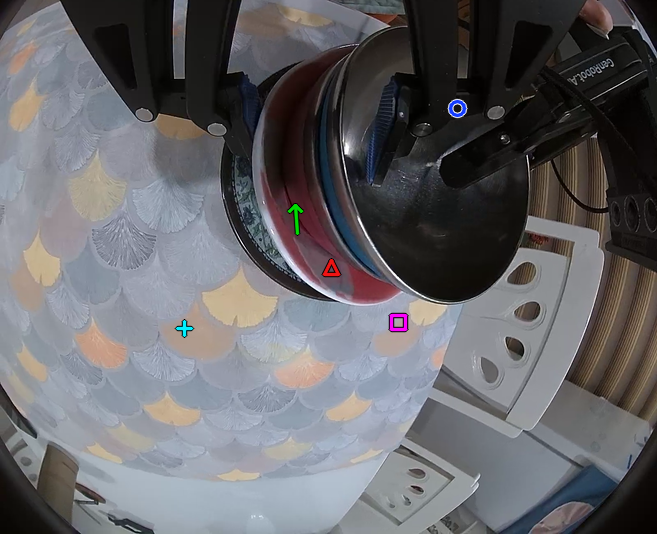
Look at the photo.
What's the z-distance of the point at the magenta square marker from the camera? ~0.239 m.
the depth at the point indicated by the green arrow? ~0.098 m.
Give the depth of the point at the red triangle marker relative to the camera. ~0.112 m.
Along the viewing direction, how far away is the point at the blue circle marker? ~0.069 m.
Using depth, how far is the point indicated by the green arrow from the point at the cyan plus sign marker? ~0.145 m.
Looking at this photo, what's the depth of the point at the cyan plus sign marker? ~0.167 m.
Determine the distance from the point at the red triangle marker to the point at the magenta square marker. ~0.161 m.
